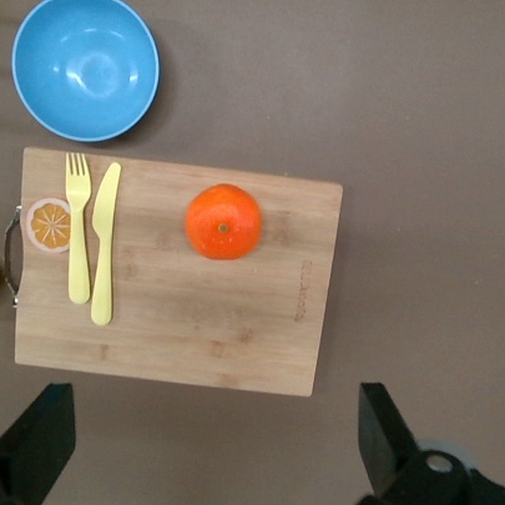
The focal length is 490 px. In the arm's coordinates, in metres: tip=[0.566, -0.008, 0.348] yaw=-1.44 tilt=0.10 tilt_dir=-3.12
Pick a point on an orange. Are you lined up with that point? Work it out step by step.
Orange: at (223, 221)
Where the gripper would land: (240, 220)
Error right in the image ≈ -0.015 m
Error up in the image ≈ 0.000 m
Image right, in the arm's axes = (cos(yaw), sin(yaw)) = (cos(-1.44), sin(-1.44)) = (0.130, -0.991)
Image up, in the arm's axes = (-sin(yaw), cos(yaw)) = (0.991, 0.130)
Move = error right × image right + error up × image up = -0.015 × (0.130, -0.991) + 0.000 × (0.991, 0.130) = (-0.002, 0.015) m
Target = tip + move = (0.566, -0.008) + (-0.002, 0.015) = (0.564, 0.007) m
Length of the move = √((-0.002)² + 0.015²) = 0.015 m
Lined up (within 0.02 m)? 0.015 < 0.02, so yes
